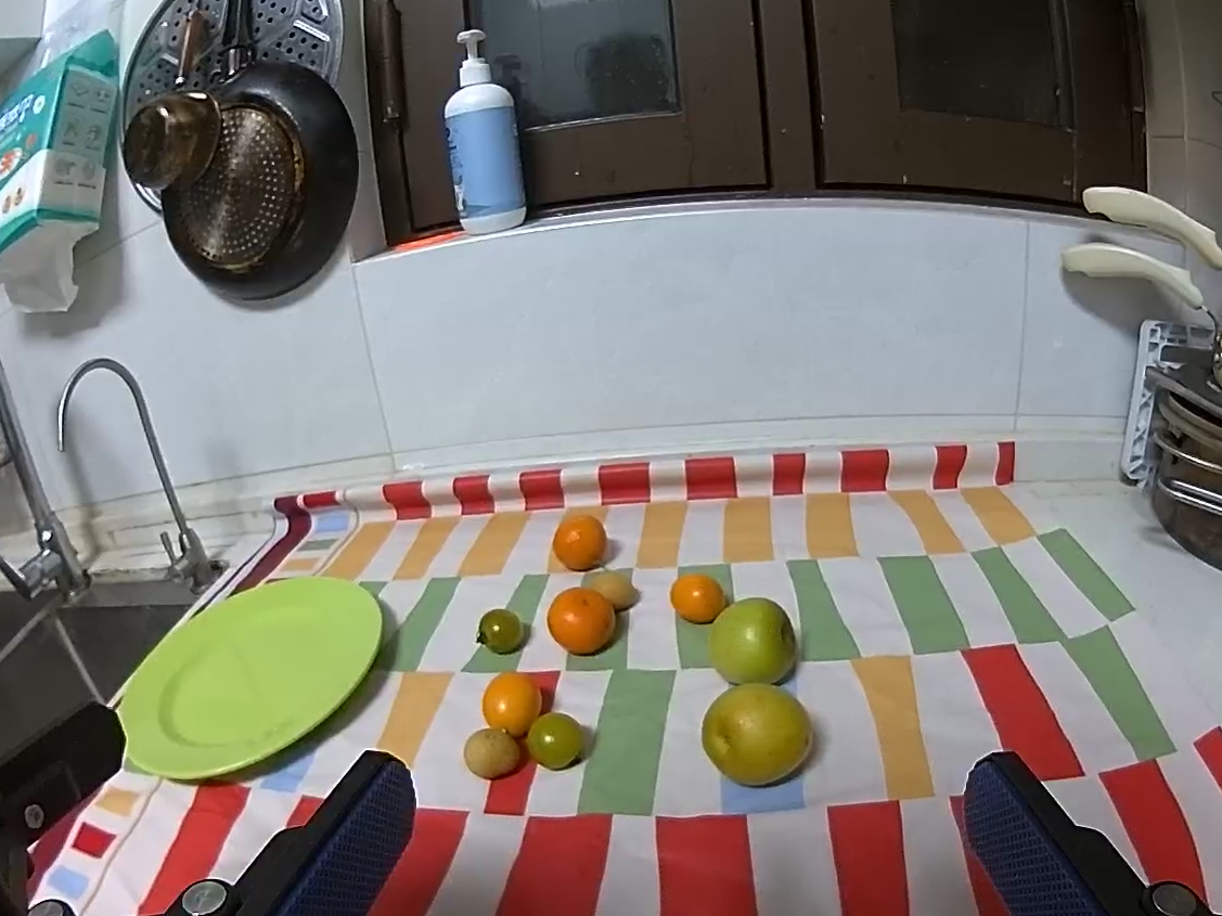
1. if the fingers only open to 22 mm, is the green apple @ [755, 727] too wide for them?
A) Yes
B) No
A
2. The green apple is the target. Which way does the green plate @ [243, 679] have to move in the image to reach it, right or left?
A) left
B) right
B
